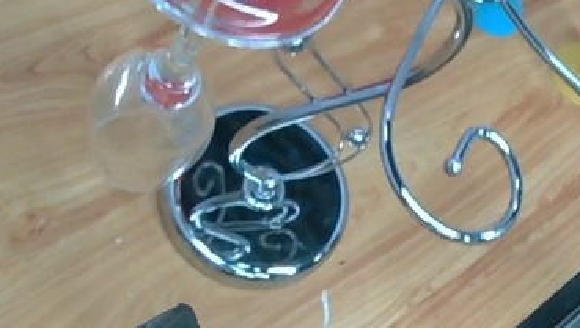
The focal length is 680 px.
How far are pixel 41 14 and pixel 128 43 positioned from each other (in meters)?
0.06

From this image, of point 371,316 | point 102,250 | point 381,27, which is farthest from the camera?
point 381,27

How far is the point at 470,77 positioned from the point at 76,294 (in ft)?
1.32

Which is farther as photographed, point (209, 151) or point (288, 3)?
point (209, 151)

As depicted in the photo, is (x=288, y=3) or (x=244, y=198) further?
(x=244, y=198)

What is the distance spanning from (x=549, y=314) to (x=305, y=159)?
0.885 ft

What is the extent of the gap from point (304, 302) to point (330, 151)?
12.6cm

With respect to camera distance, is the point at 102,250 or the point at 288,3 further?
the point at 102,250

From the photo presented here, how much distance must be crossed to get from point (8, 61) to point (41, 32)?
0.111ft

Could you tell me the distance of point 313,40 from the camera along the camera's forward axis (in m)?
0.61

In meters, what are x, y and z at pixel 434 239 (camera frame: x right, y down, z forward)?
(0.127, 0.066, 0.581)

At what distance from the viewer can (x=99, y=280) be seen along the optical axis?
1.613 feet

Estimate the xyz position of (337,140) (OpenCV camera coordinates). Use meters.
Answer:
(0.042, -0.019, 0.586)

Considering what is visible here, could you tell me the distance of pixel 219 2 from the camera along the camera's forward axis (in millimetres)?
196

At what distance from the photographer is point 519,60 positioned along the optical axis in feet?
2.24

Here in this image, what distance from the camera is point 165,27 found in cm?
57.6

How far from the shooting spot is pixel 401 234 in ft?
1.88

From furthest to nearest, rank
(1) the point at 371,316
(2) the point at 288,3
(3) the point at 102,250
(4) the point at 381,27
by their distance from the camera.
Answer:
(4) the point at 381,27 → (1) the point at 371,316 → (3) the point at 102,250 → (2) the point at 288,3

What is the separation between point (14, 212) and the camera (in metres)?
0.49

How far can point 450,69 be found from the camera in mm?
651

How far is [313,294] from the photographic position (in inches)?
20.95

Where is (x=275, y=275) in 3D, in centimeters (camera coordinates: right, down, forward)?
(-0.9, 8.4, 51.2)

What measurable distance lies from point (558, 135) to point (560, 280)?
152 mm
